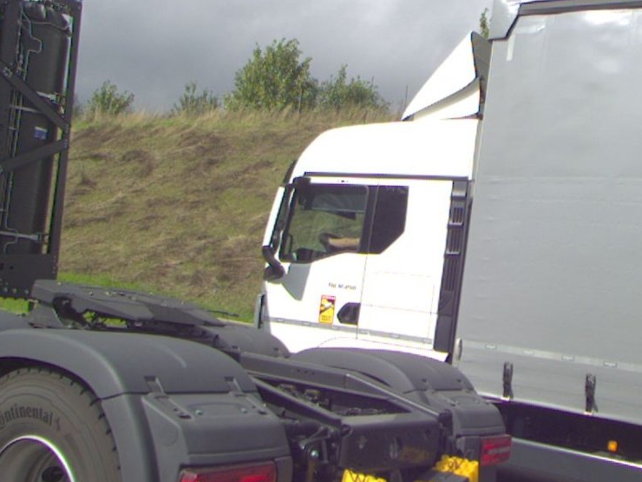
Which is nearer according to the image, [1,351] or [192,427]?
[192,427]

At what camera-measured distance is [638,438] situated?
408 centimetres

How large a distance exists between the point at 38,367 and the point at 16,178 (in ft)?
9.88

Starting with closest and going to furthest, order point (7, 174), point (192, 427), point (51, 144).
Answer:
point (192, 427) → point (7, 174) → point (51, 144)

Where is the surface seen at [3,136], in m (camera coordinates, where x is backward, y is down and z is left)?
(-5.53, -0.59, 1.89)

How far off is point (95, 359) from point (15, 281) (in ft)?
8.21

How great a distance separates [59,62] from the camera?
5.97 m

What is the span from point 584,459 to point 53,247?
385cm

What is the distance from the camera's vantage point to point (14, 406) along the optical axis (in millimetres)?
3207

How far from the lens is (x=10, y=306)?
18.4 ft

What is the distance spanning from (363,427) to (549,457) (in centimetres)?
137

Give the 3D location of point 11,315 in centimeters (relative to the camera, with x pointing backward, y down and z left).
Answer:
(-619, 51, 209)

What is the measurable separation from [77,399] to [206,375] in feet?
1.43

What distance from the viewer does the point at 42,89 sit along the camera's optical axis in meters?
5.86

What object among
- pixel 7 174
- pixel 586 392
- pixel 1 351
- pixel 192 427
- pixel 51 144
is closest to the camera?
pixel 192 427

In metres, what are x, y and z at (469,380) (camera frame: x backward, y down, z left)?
(-4.05, 0.65, -0.73)

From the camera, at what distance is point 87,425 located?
2.99 m

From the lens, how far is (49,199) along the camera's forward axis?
19.6ft

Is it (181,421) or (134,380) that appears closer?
(181,421)

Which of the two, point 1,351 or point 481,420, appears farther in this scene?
point 481,420

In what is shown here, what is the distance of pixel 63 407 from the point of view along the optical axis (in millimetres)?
3011

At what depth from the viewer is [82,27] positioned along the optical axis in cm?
623

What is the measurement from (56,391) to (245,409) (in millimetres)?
850
